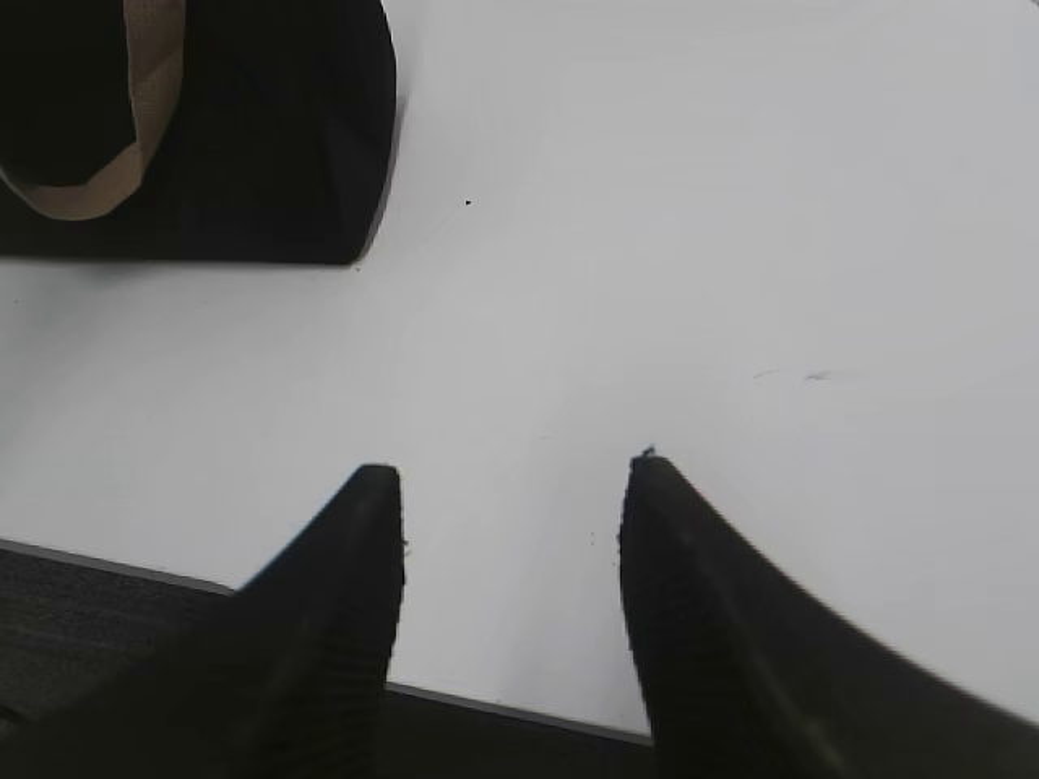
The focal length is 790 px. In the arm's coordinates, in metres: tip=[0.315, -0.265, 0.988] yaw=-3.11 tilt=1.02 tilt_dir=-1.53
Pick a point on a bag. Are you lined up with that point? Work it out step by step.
Bag: pixel (268, 169)
Going straight down, the gripper lands at: (508, 756)
Offset right in the image ≈ -0.119 m
Offset up in the image ≈ 0.259 m
Image right, in the arm's axes = (cos(yaw), sin(yaw)) = (cos(-3.11), sin(-3.11)) = (-1.000, -0.032)
Image up, in the arm's axes = (-sin(yaw), cos(yaw)) = (0.032, -1.000)
Move = offset right · image right + offset up · image up = -0.119 · (-1.000, -0.032) + 0.259 · (0.032, -1.000) = (0.127, -0.255) m
Goal = tip + move = (0.315, -0.265) + (0.127, -0.255) = (0.442, -0.520) m
Length of the move = √(0.127² + (-0.255)²) = 0.285 m
Lined up (within 0.02 m)? 0.285 ≥ 0.02, so no
